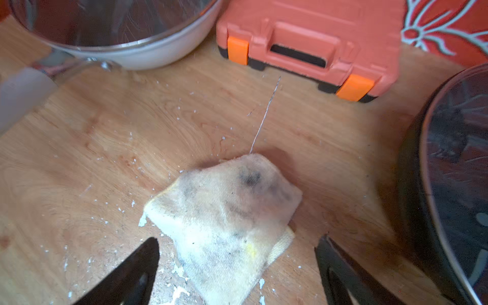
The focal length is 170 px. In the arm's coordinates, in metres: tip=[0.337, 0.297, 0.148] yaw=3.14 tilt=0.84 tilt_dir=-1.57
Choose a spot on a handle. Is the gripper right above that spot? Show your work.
Handle: at (39, 88)
Going straight down, the gripper lands at: (239, 233)
Offset right in the picture ≈ -0.217 m
Offset up in the picture ≈ 0.135 m
Picture right, in the arm's axes = (cos(yaw), sin(yaw)) = (cos(3.14), sin(3.14)) = (-1.000, 0.002)
Picture up, in the arm's axes = (-sin(yaw), cos(yaw)) = (-0.002, -1.000)
Move = offset right × picture right + offset up × picture up = -0.217 × (-1.000, 0.002) + 0.135 × (-0.002, -1.000) = (0.217, -0.135) m
New position = tip + move = (0.337, 0.297) + (0.217, -0.135) = (0.554, 0.162) m
Length of the move = √(0.217² + (-0.135)²) = 0.256 m
Lined up (within 0.02 m)? 0.256 ≥ 0.02, so no
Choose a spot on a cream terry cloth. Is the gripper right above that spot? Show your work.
Cream terry cloth: at (224, 211)
Going straight down, the gripper lands at: (239, 233)
Offset right in the picture ≈ -0.017 m
Offset up in the picture ≈ 0.021 m
Picture right, in the arm's axes = (cos(yaw), sin(yaw)) = (cos(3.14), sin(3.14)) = (-1.000, 0.002)
Picture up, in the arm's axes = (-sin(yaw), cos(yaw)) = (-0.002, -1.000)
Move = offset right × picture right + offset up × picture up = -0.017 × (-1.000, 0.002) + 0.021 × (-0.002, -1.000) = (0.017, -0.021) m
New position = tip + move = (0.337, 0.297) + (0.017, -0.021) = (0.354, 0.276) m
Length of the move = √(0.017² + (-0.021)²) = 0.027 m
Lined up (within 0.02 m)? 0.027 ≥ 0.02, so no
